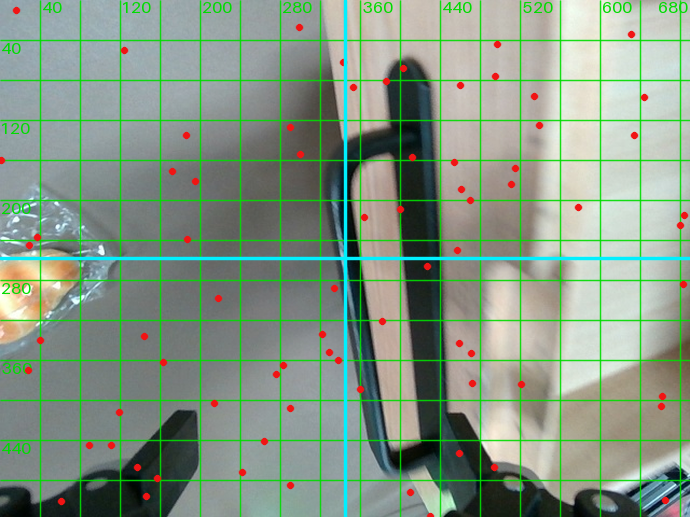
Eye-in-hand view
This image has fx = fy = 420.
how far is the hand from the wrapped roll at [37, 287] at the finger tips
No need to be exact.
roughly 27 cm
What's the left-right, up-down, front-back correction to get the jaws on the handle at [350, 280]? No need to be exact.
1 cm to the right, 5 cm up and 0 cm back
